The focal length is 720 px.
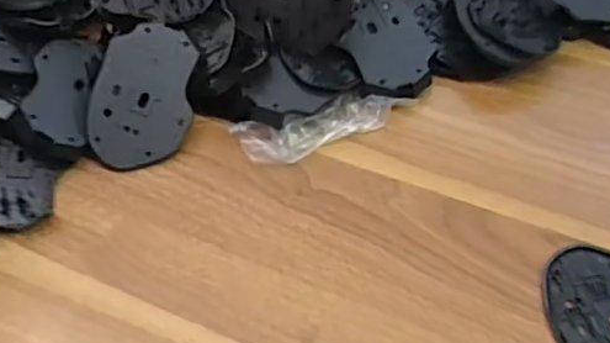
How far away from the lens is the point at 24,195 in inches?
20.35

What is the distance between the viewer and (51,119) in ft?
1.741

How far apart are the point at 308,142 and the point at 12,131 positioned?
0.218 m

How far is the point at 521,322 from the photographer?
441 mm

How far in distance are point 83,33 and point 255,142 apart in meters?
0.204

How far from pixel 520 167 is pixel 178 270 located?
251mm

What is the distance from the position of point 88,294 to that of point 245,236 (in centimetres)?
10.9

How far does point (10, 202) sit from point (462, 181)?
1.048ft

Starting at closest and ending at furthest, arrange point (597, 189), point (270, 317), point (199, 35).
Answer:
1. point (270, 317)
2. point (597, 189)
3. point (199, 35)

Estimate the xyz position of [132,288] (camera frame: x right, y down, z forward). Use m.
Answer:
(-0.112, 0.076, 0.472)

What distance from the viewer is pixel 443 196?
0.495m

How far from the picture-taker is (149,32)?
1.796 feet

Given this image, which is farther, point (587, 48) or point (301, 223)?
point (587, 48)

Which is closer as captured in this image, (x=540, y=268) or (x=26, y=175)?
(x=540, y=268)

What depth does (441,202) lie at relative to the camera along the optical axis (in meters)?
0.494

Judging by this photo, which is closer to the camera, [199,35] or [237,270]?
[237,270]

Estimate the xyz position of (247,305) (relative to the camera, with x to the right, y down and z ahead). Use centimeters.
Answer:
(-3.7, 8.4, 45.9)

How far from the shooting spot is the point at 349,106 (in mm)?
546

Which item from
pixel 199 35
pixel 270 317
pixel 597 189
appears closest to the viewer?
pixel 270 317

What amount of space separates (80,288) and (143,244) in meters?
0.049

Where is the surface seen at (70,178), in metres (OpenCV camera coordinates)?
(-0.171, 0.005, 0.528)

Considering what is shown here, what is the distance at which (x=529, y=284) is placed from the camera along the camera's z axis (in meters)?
0.455

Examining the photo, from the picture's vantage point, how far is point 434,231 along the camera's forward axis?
0.482 meters
